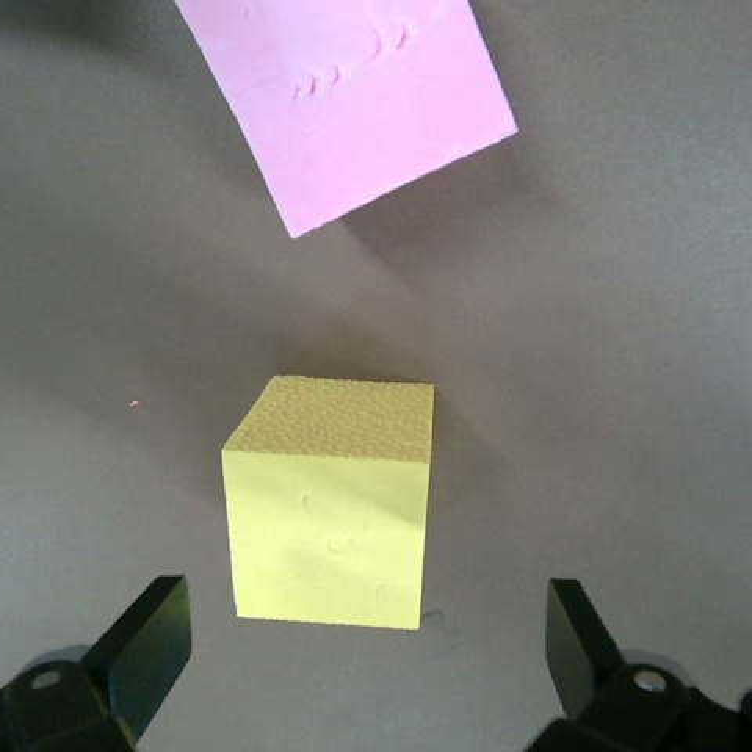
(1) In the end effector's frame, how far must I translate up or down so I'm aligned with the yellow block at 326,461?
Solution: Up 3.8 cm.
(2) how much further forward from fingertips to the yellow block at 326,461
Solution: 1.6 cm.
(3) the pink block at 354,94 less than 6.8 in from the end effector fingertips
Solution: Yes.
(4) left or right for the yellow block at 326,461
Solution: Left.
